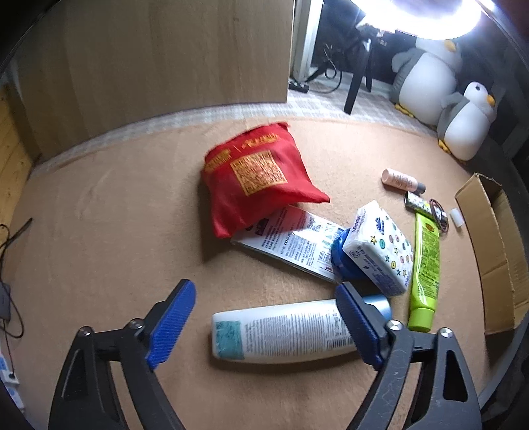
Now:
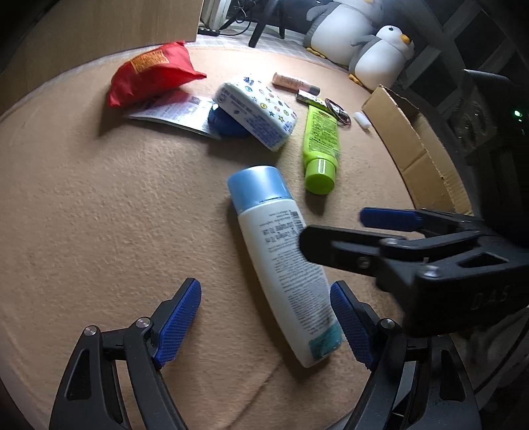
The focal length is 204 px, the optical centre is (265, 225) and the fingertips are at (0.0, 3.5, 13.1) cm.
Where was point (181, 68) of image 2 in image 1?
[301, 190]
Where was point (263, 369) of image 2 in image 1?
out of view
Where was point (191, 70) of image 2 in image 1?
[312, 191]
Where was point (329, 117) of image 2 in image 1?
[433, 229]
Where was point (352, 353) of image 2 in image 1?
out of view
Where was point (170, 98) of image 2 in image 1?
[285, 219]
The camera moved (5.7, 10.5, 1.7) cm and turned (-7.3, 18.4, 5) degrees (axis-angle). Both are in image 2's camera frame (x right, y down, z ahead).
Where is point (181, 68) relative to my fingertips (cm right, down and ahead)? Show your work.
Same point in image 1: (301, 190)
Lens distortion: too large to triangulate
Estimated depth ≈ 14.3 cm
Right of the camera ≈ -8.3 cm
Down from the camera ≈ -15.5 cm
From the fingertips = (right, down, depth) - fingertips = (-8.3, -15.5, 14.3) - (0.0, 3.5, 13.1) = (-8.3, -19.0, 1.2) cm
Between the fingers? no
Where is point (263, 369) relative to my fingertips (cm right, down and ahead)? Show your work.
Same point in image 1: out of view, so can't triangulate
Estimated depth ≈ 11.6 cm
Right of the camera ≈ -0.2 cm
Down from the camera ≈ 10.0 cm
From the fingertips = (right, down, depth) - fingertips = (-0.2, 10.0, 11.6) - (0.0, 3.5, 13.1) = (-0.2, 6.5, -1.5) cm
Between the fingers? no
